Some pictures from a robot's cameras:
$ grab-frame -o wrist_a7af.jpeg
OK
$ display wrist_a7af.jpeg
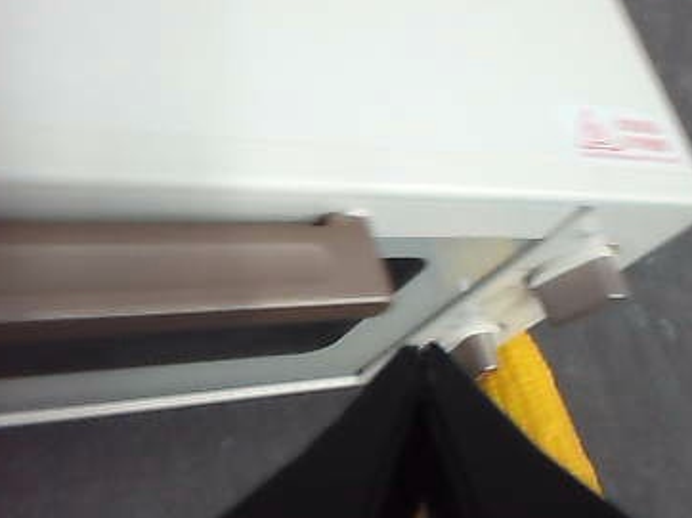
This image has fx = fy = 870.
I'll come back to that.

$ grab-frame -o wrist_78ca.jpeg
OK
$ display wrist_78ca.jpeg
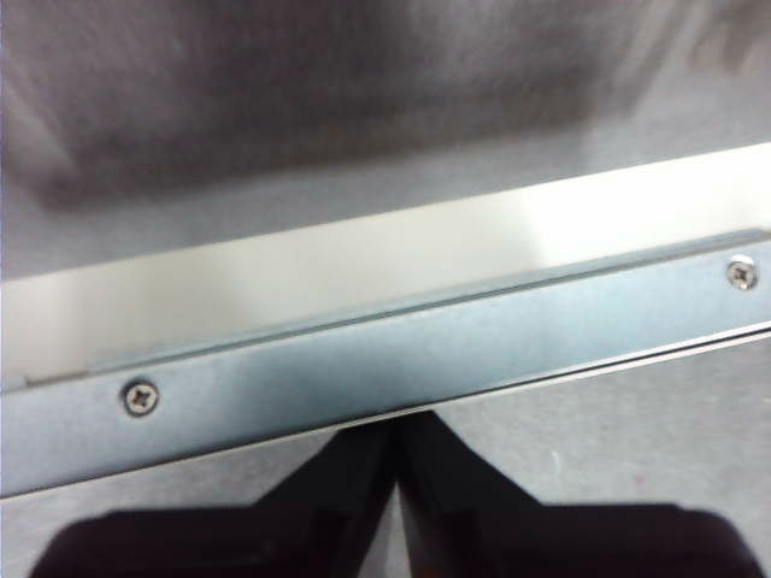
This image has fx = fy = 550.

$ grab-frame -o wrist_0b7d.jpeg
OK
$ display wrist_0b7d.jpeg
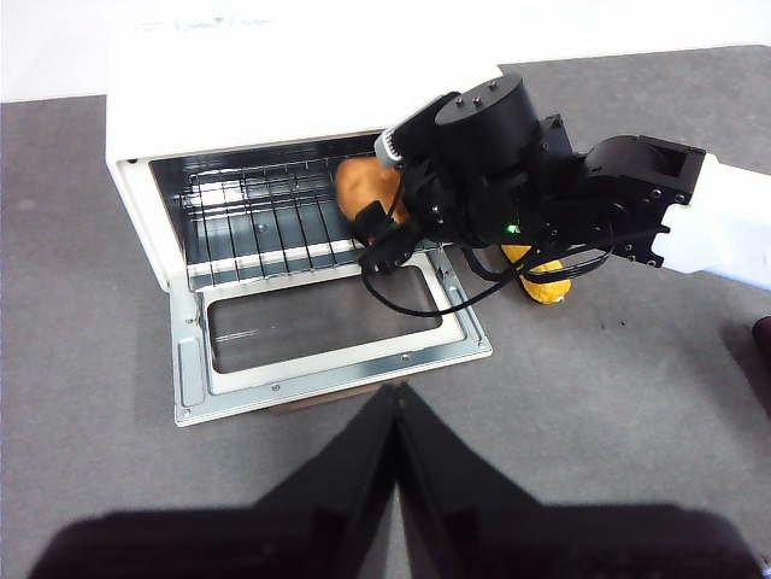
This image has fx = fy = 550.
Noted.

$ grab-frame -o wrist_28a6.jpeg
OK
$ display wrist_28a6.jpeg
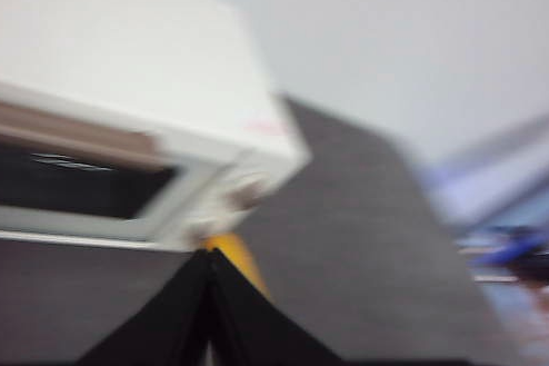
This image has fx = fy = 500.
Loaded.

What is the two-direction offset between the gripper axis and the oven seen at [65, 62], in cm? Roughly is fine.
9 cm to the left and 2 cm up
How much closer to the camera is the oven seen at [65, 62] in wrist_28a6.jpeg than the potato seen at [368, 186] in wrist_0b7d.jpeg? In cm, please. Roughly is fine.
16 cm
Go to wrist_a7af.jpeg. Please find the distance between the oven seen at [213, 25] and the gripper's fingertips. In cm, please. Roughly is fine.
roughly 14 cm
